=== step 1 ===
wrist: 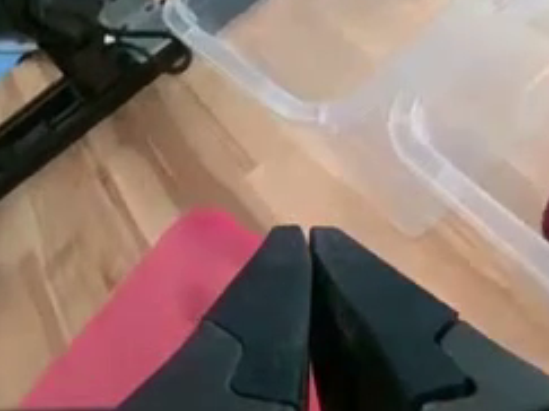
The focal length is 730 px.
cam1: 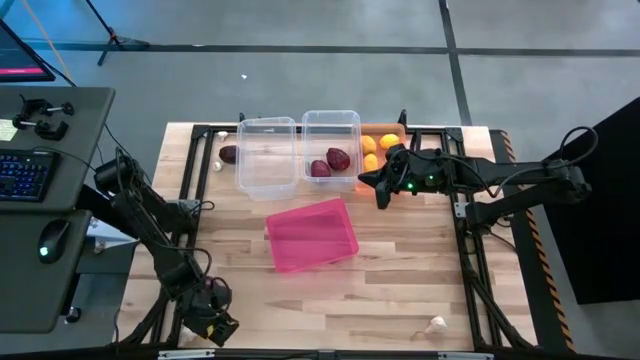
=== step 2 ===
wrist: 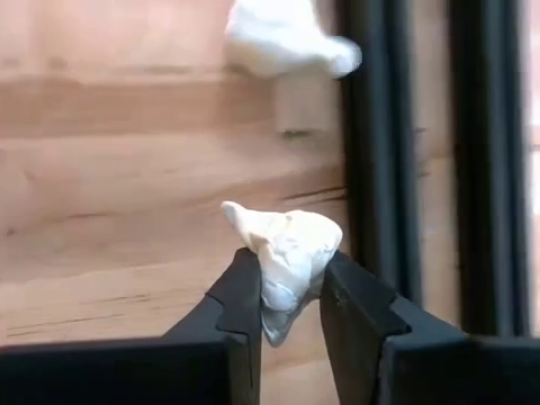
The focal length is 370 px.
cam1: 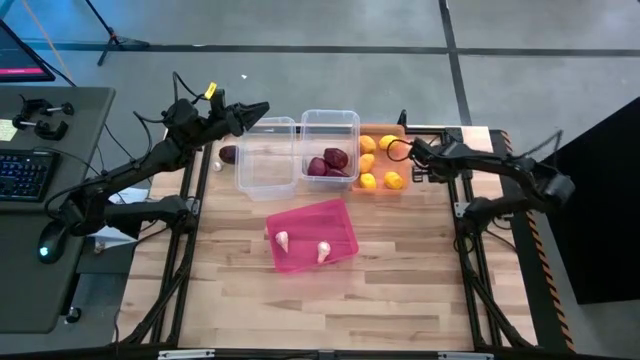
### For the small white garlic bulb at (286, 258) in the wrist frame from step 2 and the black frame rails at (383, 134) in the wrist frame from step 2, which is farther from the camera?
It would be the black frame rails.

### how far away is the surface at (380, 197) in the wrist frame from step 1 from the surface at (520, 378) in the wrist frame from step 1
Looks like 42.9 centimeters.

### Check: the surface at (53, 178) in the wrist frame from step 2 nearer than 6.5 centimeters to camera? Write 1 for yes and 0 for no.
0

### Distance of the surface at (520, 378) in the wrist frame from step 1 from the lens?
Roughly 6.5 centimeters from the viewpoint.

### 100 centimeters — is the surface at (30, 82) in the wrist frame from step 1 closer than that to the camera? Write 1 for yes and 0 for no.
1

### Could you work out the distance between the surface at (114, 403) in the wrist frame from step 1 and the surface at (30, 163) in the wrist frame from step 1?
Somewhere around 28.0 centimeters.

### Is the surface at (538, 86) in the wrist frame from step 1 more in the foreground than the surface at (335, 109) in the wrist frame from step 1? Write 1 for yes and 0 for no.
0

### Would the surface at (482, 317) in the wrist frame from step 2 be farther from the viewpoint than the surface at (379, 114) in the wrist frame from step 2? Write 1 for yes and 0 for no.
1

